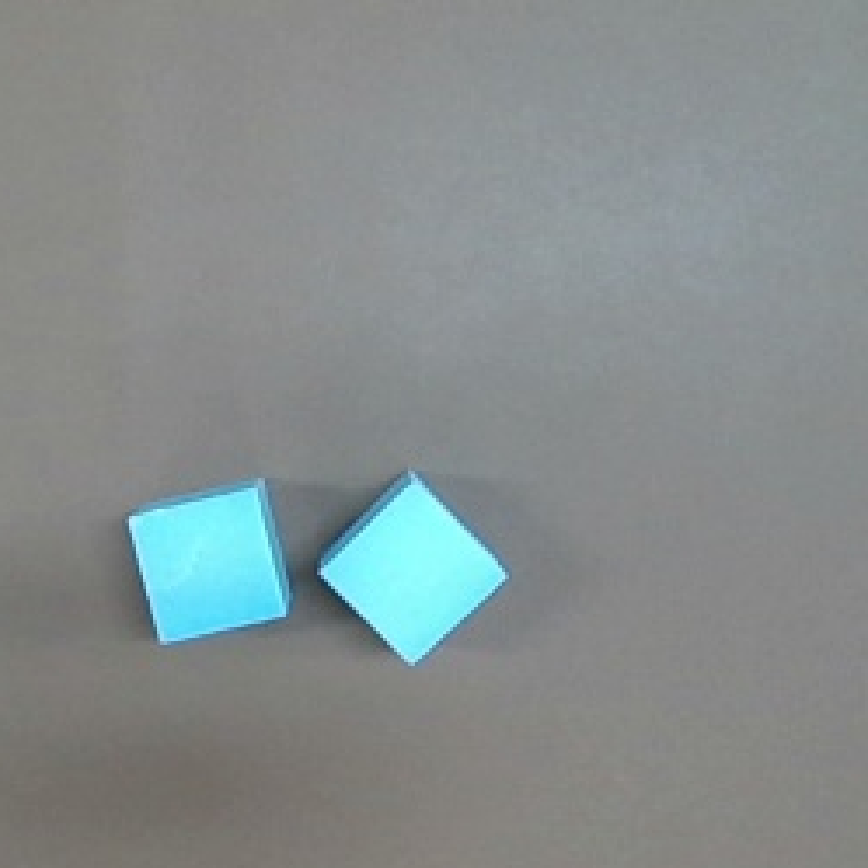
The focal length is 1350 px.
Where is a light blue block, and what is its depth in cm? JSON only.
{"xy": [409, 566], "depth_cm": 60.6}
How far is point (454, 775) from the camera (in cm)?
67.4
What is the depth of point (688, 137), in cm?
61.9
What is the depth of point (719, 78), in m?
0.614
